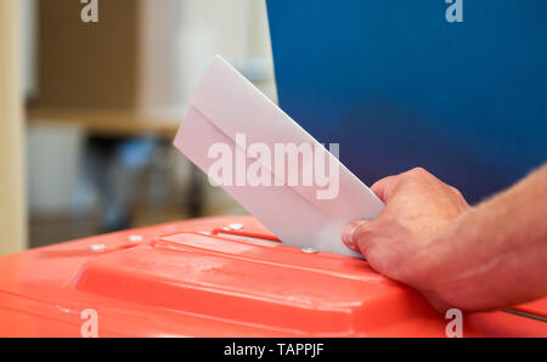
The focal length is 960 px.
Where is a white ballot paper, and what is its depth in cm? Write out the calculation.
Position in the image: (271, 163)
Edges: (193, 92), (356, 255)
Span in pixels = √((356 − 193)² + (255 − 92)²) = 231 px
Physical span ≈ 18.0 cm
Distance from the camera = focal length × physical span ÷ span in pixels = 960 × 18.0 ÷ 231 = 74.8 cm
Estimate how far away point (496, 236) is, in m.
0.626
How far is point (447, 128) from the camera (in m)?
0.816
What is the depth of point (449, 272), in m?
0.651
